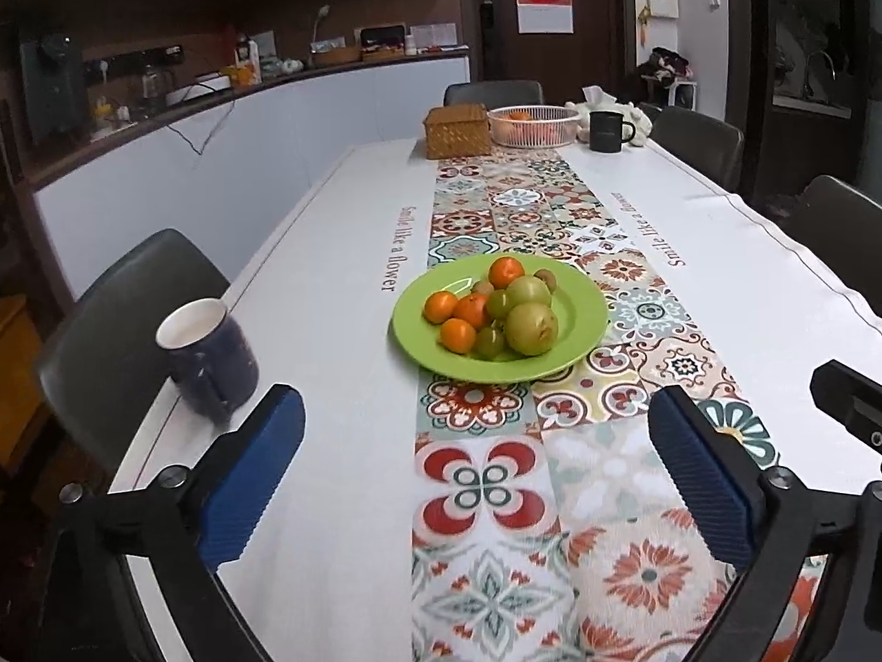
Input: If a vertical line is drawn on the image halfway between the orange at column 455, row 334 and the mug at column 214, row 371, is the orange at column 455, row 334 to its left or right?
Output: right
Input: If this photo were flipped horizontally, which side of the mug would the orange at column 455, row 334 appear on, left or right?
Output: left
